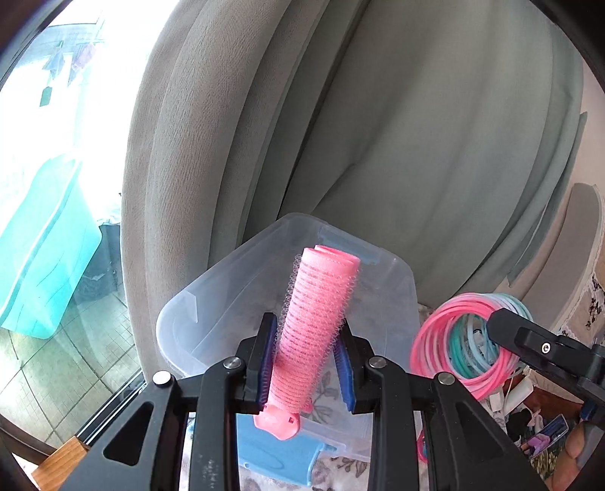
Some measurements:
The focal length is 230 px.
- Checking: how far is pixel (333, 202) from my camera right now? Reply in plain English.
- From the lens, pixel (333, 202) is about 47.8 cm away.
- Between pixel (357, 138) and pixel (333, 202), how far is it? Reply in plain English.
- The Euclidean distance from pixel (333, 202) to pixel (357, 138) measures 14.6 cm.
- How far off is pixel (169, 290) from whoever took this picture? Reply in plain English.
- Pixel (169, 290) sits 20.5 cm from the camera.
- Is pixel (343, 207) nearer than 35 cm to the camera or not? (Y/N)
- N.
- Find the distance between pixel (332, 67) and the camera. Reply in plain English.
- The camera sees pixel (332, 67) at a depth of 32.0 cm.
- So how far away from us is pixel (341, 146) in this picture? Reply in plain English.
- The z-distance from the camera to pixel (341, 146) is 41.0 cm.
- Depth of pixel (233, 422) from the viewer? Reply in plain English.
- In camera coordinates, pixel (233, 422) has a depth of 5.3 cm.
